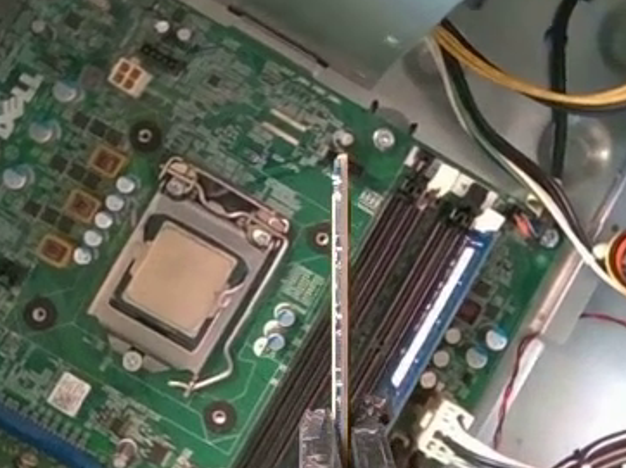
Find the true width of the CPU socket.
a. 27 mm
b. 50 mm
b
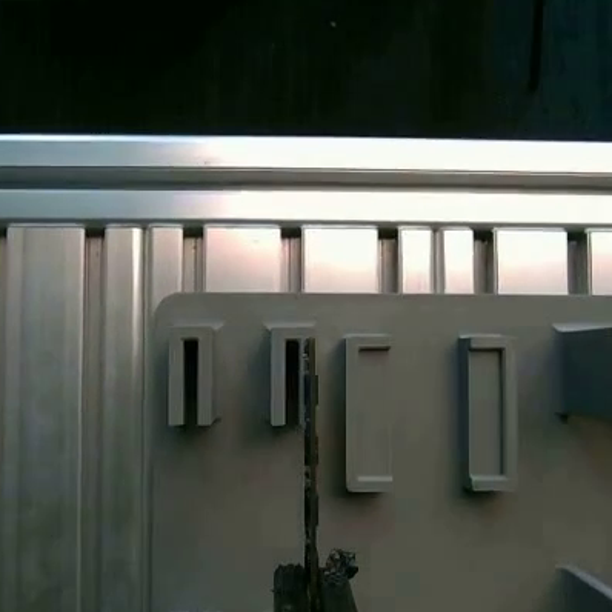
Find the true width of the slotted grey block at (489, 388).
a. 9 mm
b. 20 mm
b
